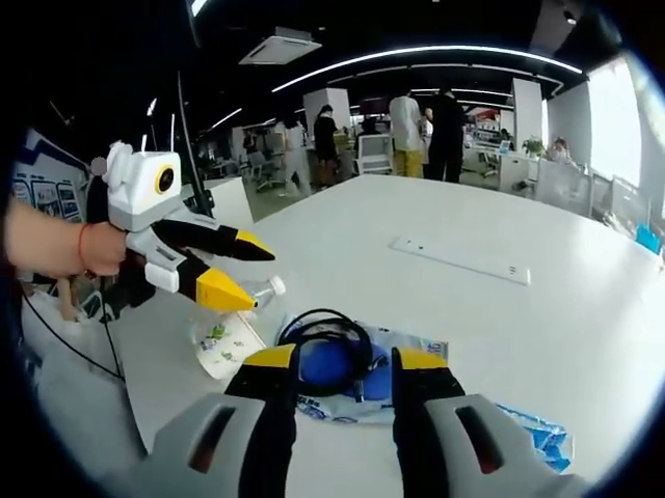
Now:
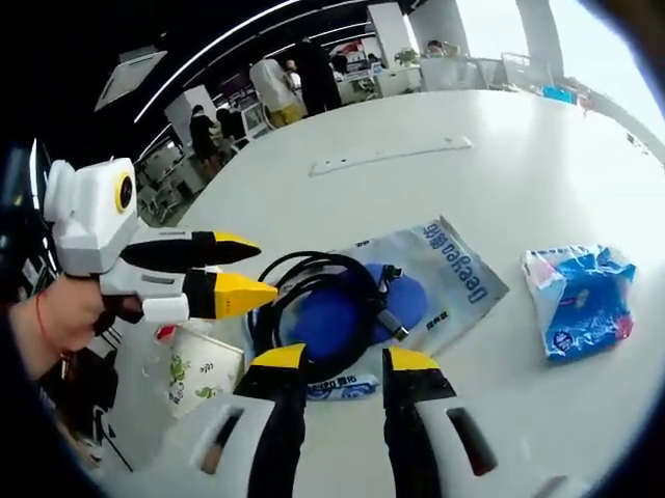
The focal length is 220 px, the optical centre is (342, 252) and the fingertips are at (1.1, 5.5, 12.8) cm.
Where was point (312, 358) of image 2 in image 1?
[304, 378]
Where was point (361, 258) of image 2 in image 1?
[374, 339]
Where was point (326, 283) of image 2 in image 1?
[340, 341]
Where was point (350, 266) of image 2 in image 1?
[362, 339]
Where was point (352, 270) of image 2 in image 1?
[362, 342]
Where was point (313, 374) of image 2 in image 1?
[304, 388]
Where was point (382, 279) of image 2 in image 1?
[377, 361]
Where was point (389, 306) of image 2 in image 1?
[368, 379]
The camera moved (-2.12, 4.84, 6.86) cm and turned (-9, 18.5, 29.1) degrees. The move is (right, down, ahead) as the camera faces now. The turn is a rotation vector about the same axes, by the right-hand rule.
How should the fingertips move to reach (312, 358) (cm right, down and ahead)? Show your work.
Same point in image 1: (304, 378)
Lens distortion: too large to triangulate
Depth ≈ 15.3 cm
Right of the camera ≈ -2.3 cm
Down from the camera ≈ 8.1 cm
From the fingertips = (right, down, depth) - fingertips = (-2.3, 8.1, 15.3) - (1.1, 5.5, 12.8) = (-3.4, 2.6, 2.5) cm
Would the fingertips close on that exact spot? no
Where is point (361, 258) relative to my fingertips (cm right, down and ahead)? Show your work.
Same point in image 1: (374, 339)
Lens distortion: too large to triangulate
Depth ≈ 20.0 cm
Right of the camera = (x - centre x) × depth / focal length = (361 - 342) × 20.0 / 220 = 1.7 cm
Down from the camera = (y - centre y) × depth / focal length = (258 - 252) × 20.0 / 220 = 0.5 cm
From the fingertips = (right, down, depth) - fingertips = (1.7, 0.5, 20.0) - (1.1, 5.5, 12.8) = (0.6, -5.0, 7.2) cm
Would the fingertips close on that exact spot? no
